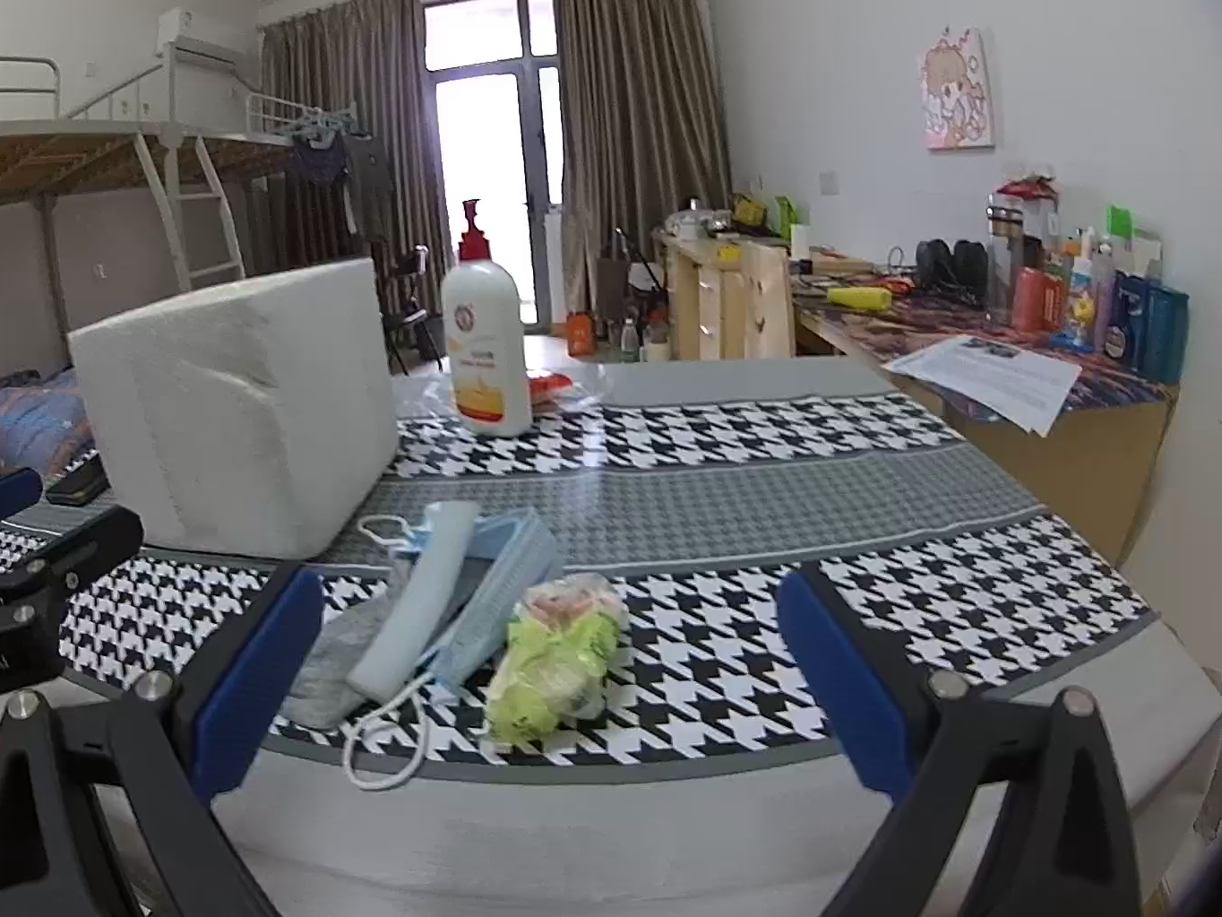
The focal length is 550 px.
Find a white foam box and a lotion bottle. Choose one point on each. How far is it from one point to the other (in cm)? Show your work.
White foam box: pixel (241, 408), depth ≈ 25.8 cm
Lotion bottle: pixel (480, 290), depth ≈ 41.0 cm
Gap in the image plane ≈ 14.2 cm
Depth gap = 41.0 - 25.8 = 15.2 cm
Total distance = √(gap in the image plane² + depth gap²) = √(14.2² + 15.2²) = 20.8 cm
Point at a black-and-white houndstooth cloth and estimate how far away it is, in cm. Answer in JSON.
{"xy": [704, 679], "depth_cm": 20.1}
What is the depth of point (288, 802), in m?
0.15
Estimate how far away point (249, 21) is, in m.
2.93
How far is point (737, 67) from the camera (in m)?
2.64
